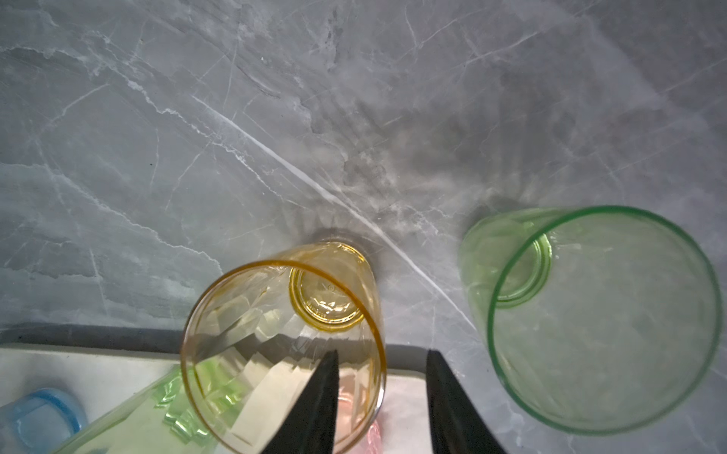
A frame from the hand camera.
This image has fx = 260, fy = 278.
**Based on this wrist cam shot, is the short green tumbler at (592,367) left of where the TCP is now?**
no

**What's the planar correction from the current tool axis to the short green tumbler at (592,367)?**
right by 0.101 meters, down by 0.026 meters

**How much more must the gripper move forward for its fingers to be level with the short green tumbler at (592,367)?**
0.015 meters

